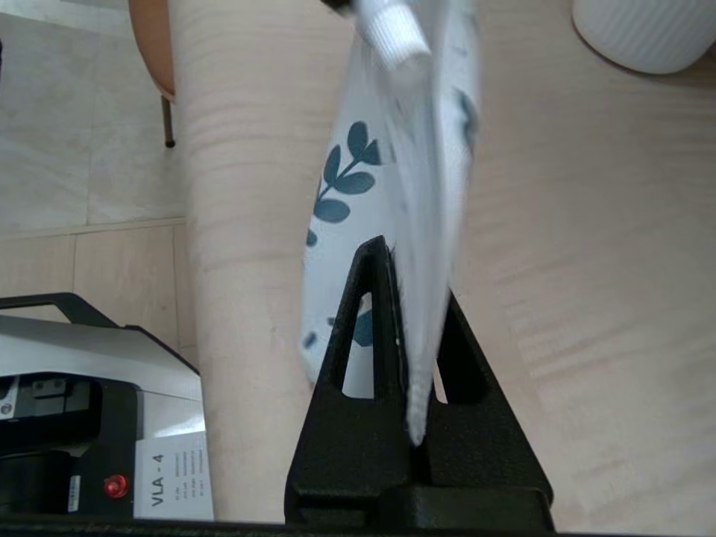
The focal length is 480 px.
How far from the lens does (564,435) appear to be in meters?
0.178

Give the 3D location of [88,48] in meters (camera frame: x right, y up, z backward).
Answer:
(-0.788, 0.645, -1.385)

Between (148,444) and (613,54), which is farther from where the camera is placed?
(148,444)

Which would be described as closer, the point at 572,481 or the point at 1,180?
the point at 572,481

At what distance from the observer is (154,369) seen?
27.10 inches

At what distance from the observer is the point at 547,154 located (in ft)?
0.862

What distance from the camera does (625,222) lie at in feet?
0.797

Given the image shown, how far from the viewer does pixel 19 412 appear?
67.3cm

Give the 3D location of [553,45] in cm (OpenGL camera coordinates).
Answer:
(13.0, 14.7, -31.7)

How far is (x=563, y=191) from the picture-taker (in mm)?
249

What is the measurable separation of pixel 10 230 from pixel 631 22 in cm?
122.0

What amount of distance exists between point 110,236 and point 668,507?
1143 mm

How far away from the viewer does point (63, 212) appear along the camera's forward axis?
3.602 feet

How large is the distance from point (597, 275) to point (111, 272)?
1040 millimetres

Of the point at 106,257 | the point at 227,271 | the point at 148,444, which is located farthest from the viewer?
the point at 106,257

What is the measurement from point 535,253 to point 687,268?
7.7 centimetres

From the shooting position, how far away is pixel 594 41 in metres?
0.316

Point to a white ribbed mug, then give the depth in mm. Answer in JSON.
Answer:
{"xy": [654, 29], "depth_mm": 291}
